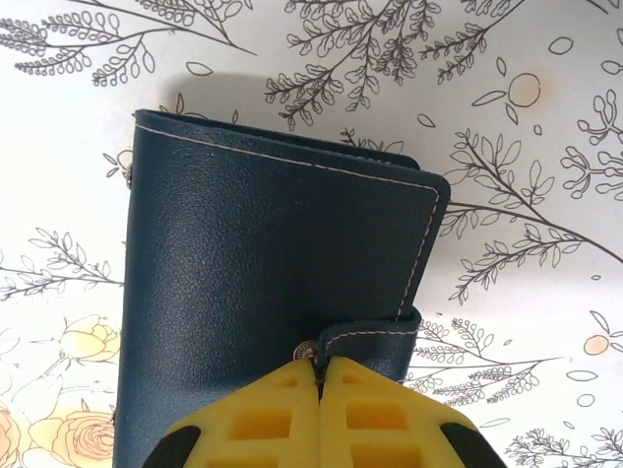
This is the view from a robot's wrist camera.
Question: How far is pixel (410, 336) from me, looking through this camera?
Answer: 10.6 centimetres

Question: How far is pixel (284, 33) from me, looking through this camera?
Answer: 9.6 centimetres

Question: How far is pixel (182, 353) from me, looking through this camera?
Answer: 9.8 centimetres

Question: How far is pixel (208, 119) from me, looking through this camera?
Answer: 10.0 centimetres

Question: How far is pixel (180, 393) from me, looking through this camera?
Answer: 10.1 centimetres

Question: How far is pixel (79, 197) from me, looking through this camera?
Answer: 10.5 centimetres

